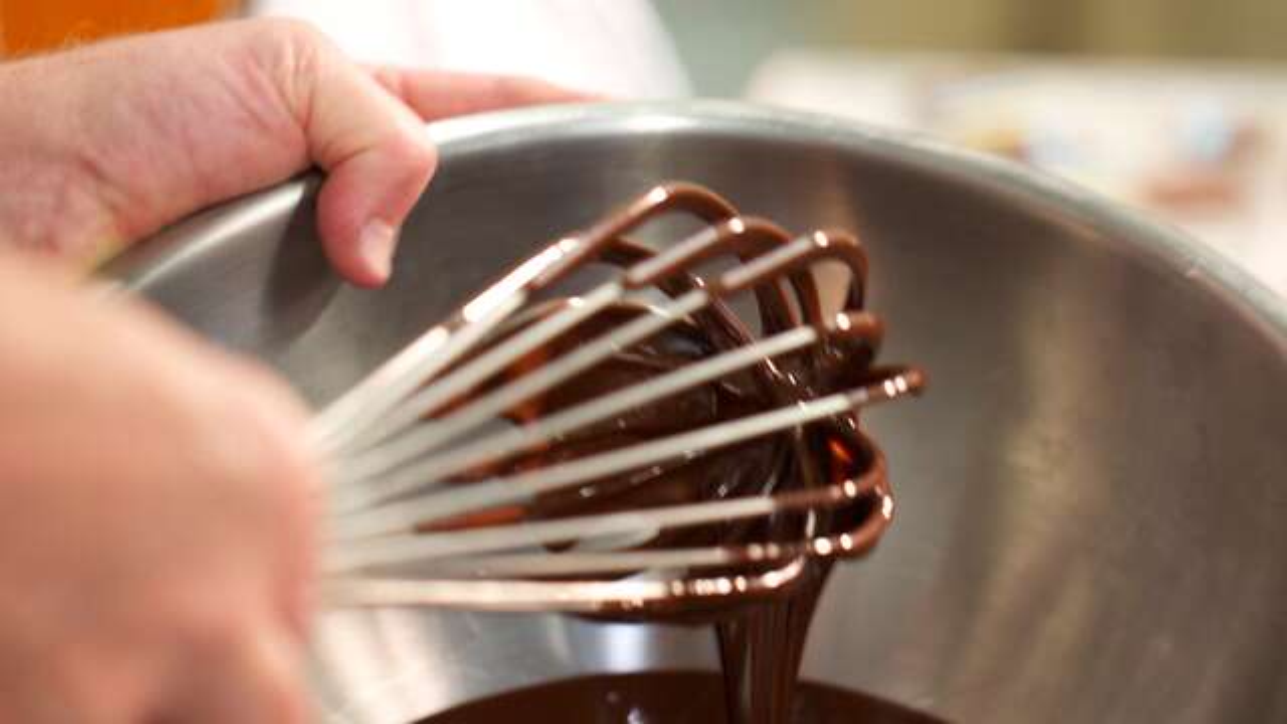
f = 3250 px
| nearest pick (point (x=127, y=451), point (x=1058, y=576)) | point (x=127, y=451) |
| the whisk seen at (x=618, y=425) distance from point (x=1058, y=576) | 0.13m |
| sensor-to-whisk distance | 0.77m |
